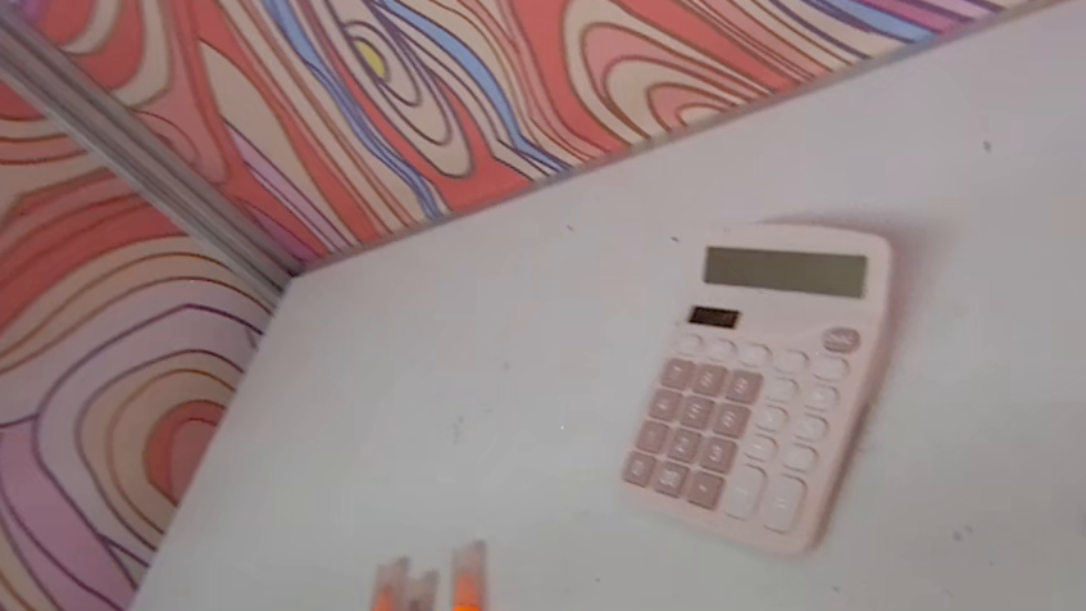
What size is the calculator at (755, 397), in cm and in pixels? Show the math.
Physical size ≈ 14.7 cm
Endpoints: (710, 530), (815, 226)
Apparent size = sqrt((815 - 710)^2 + (530 - 226)^2) = 322 px
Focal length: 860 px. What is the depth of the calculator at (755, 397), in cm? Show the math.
Depth = focal length * physical size / apparent size = 860 * 14.7 / 322 = 39.3 cm
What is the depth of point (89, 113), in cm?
74.7
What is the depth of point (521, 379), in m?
0.559
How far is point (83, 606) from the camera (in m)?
0.698
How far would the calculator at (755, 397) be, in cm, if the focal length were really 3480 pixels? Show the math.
Depth = focal length * physical size / apparent size = 3480 * 14.7 / 322 = 158.9 cm
